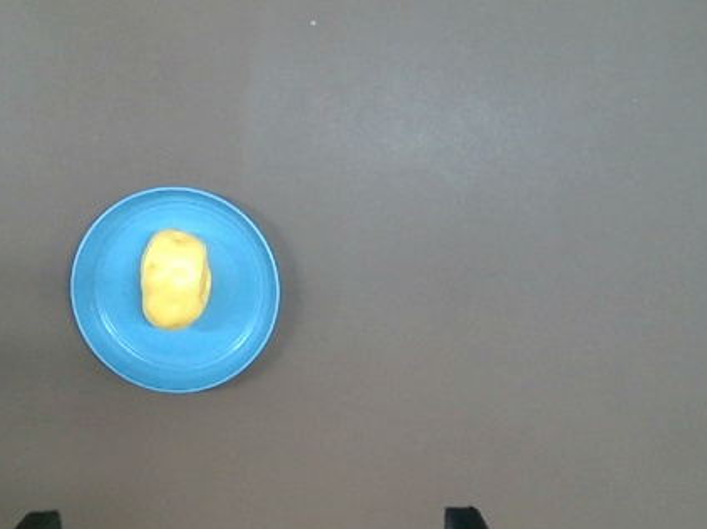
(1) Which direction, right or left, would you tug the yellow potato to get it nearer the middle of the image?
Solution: Right.
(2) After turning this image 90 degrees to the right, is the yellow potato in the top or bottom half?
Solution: Top.
